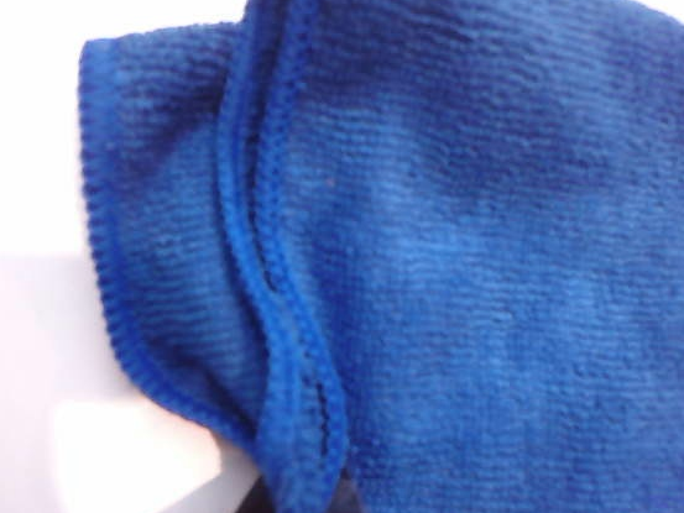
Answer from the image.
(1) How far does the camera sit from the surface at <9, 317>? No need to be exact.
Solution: 10 cm
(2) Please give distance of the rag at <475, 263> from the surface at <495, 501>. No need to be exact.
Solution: 4 cm
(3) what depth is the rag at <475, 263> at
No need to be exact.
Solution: 11 cm
